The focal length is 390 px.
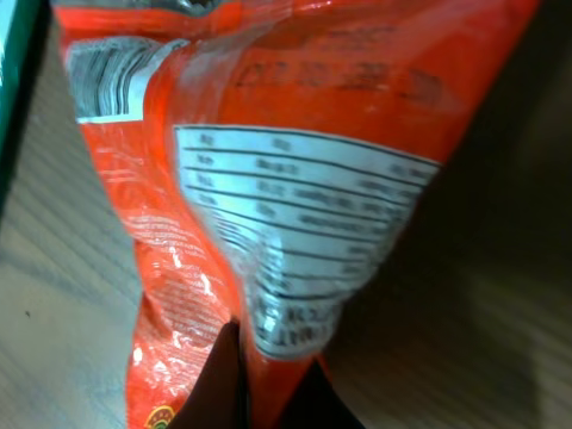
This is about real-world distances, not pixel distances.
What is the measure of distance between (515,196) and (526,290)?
0.025 m

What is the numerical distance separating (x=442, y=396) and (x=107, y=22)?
149 millimetres

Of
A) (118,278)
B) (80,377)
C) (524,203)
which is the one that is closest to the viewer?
(524,203)

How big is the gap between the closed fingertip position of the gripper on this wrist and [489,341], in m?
0.067

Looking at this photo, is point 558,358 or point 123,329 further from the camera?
point 123,329

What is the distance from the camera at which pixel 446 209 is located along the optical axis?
0.105 metres

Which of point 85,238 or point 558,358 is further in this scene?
point 85,238

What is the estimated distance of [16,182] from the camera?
0.489ft

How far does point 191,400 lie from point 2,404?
8.17 inches

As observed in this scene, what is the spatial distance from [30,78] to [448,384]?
0.174 meters

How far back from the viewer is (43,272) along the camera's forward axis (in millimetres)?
158

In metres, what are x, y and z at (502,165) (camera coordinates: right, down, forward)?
(0.053, -0.012, 0.099)

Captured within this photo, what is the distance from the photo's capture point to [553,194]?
9.8cm

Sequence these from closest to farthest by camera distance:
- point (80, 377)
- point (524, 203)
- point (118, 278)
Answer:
point (524, 203)
point (118, 278)
point (80, 377)

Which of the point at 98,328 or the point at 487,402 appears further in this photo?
the point at 98,328

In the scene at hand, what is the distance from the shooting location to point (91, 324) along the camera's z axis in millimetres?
158

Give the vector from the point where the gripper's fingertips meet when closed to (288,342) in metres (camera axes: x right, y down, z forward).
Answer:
(0.009, -0.012, -0.026)

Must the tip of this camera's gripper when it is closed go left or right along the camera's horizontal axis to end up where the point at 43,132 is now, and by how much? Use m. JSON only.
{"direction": "left", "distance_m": 0.083}

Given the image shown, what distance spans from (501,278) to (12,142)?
0.573 feet

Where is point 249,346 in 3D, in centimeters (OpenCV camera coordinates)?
(-0.7, 2.4, 7.2)

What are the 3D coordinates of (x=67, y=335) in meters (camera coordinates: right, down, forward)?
(-0.098, 0.054, 0.164)

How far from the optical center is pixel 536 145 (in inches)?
3.78

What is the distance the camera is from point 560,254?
3.97 inches

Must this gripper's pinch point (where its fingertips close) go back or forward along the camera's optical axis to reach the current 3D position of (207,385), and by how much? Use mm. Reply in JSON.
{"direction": "back", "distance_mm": 31}

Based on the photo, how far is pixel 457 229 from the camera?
0.106 metres

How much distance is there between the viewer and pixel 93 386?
6.62 inches

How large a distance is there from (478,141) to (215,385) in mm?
83
